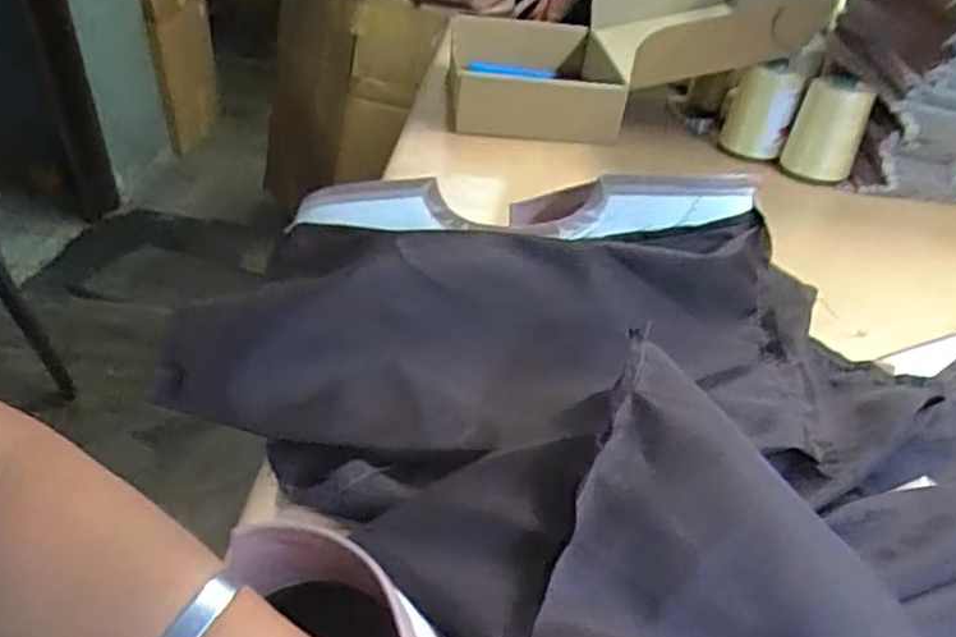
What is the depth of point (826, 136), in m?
0.856
